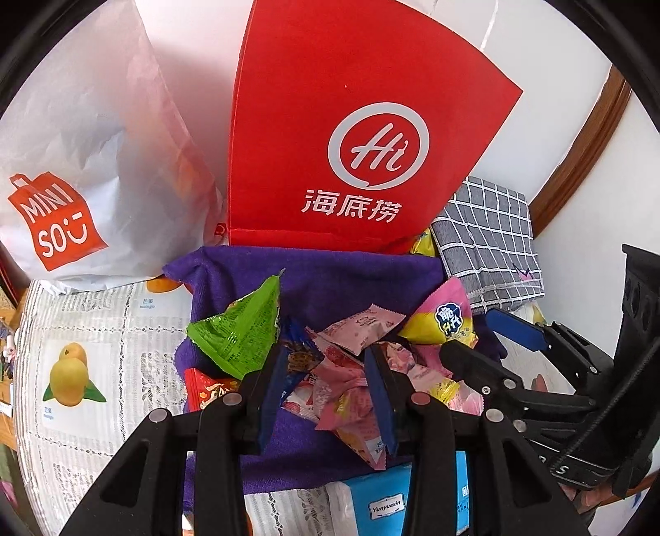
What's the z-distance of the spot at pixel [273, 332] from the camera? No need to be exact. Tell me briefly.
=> The camera is 18 cm from the spot at pixel [273, 332].
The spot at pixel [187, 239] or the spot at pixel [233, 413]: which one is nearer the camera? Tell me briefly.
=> That would be the spot at pixel [233, 413].
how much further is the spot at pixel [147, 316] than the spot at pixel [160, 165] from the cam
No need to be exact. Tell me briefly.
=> Roughly 6 cm farther from the camera.
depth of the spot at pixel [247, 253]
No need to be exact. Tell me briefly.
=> Close to 23 cm.
